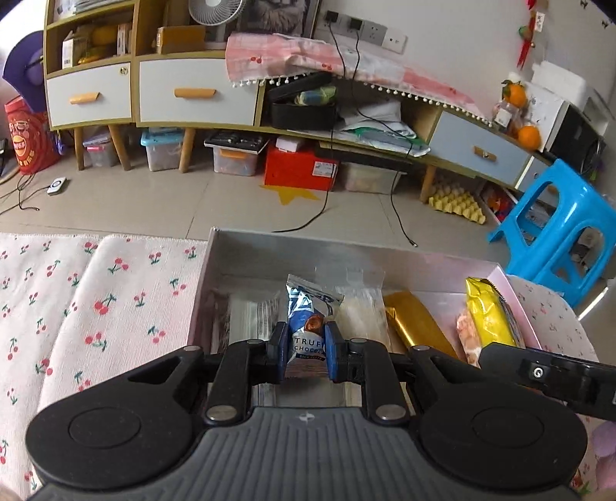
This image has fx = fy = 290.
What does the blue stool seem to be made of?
It seems to be made of plastic.

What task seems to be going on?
picking up or placing a snack packet

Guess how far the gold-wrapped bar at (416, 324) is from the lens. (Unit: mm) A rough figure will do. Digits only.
196

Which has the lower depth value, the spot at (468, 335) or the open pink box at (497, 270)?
spot at (468, 335)

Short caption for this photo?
Black gripper over an open box of snacks

